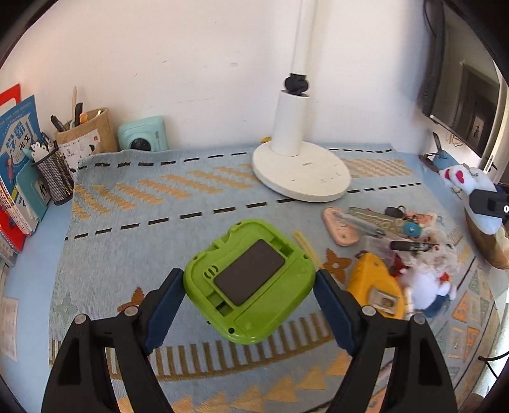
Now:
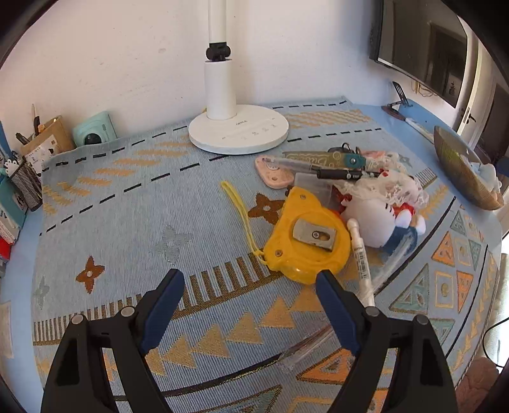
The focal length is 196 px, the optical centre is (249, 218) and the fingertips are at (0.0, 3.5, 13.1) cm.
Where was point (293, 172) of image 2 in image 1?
[360, 232]
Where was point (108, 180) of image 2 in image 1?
[158, 197]
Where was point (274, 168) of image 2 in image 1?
[343, 224]
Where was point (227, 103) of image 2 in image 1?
[296, 140]
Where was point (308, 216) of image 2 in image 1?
[379, 284]
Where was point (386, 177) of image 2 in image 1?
[437, 251]
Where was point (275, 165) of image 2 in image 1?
[345, 221]
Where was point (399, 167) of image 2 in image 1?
[442, 235]
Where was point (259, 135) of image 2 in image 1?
[326, 183]
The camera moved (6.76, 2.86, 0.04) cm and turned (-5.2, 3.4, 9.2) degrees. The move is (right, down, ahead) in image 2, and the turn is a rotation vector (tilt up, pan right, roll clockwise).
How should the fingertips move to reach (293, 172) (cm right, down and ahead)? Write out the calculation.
Same point in image 1: (360, 232)
Lens distortion: too large to triangulate
Depth ≈ 21.7 cm
Right of the camera ≈ 5.1 cm
Down from the camera ≈ -5.4 cm
From the fingertips = (right, down, depth) - fingertips = (5.1, -5.4, 21.7) - (0.0, 3.5, 13.1) = (5.1, -8.9, 8.6) cm
Would the fingertips close on that exact spot? no
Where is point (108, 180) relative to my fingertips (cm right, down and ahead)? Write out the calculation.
Same point in image 1: (158, 197)
Lens distortion: too large to triangulate
Depth ≈ 23.0 cm
Right of the camera ≈ -20.8 cm
Down from the camera ≈ -5.7 cm
From the fingertips = (right, down, depth) - fingertips = (-20.8, -5.7, 23.0) - (0.0, 3.5, 13.1) = (-20.8, -9.2, 9.9) cm
Would the fingertips close on that exact spot? no
